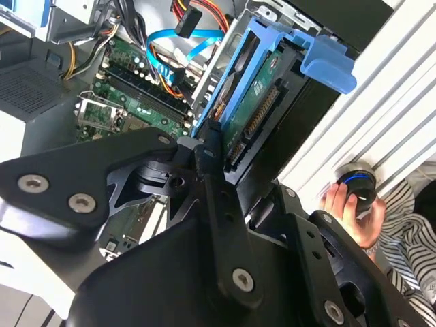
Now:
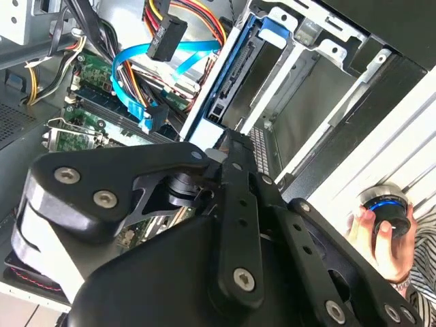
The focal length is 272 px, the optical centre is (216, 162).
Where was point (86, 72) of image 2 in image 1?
[115, 54]
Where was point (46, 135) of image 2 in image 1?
[77, 105]
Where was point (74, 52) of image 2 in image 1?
[107, 37]
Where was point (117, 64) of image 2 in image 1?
[150, 42]
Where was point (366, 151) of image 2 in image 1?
[341, 132]
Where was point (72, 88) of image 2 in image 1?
[103, 66]
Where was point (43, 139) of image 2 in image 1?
[75, 108]
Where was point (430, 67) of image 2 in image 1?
[361, 50]
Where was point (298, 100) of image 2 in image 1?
hidden
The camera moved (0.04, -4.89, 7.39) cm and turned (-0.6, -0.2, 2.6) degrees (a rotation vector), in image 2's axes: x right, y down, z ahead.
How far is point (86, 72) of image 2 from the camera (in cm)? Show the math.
In image 1: (115, 54)
Lens distortion: small
With the camera's turn undone = (115, 54) rotated by (0.6, 0.2, -2.6) degrees = (111, 56)
Parallax in x = 111 - 86 = 25 px
Pixels from centre = 111 - 216 = -105 px
Depth = (focal length · move right - pixels from centre · move ahead) / parallax = (272 · 0.04 - (-105) · 7.39) / 25 = (10.88 - (-775.95)) / 25 = 786.83 / 25 = 31.5 cm
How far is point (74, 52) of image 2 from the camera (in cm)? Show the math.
In image 1: (107, 37)
Lens distortion: small
With the camera's turn undone = (107, 37) rotated by (0.6, 0.2, -2.6) degrees = (102, 39)
Parallax in x = 102 - 74 = 28 px
Pixels from centre = 102 - 216 = -114 px
Depth = (focal length · move right - pixels from centre · move ahead) / parallax = (272 · 0.04 - (-114) · 7.39) / 28 = (10.88 - (-842.46)) / 28 = 853.34 / 28 = 30.5 cm
